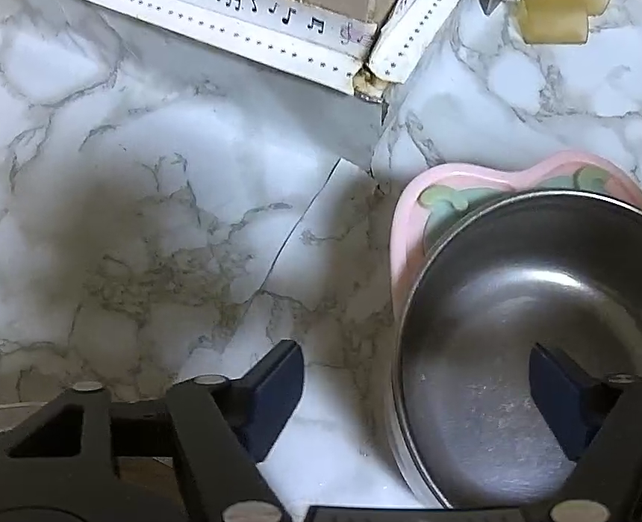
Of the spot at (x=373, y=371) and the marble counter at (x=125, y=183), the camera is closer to the spot at (x=373, y=371).
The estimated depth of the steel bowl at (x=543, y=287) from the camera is 6.7 inches.
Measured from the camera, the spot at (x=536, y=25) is 11.9 inches away.
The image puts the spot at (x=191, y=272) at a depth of 9.5 inches.
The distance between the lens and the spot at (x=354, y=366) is 8.8 inches.
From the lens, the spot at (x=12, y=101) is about 11.2 inches away.
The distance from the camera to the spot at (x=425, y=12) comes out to 9.2 inches.
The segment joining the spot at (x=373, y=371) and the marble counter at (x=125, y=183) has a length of 5.8 inches.
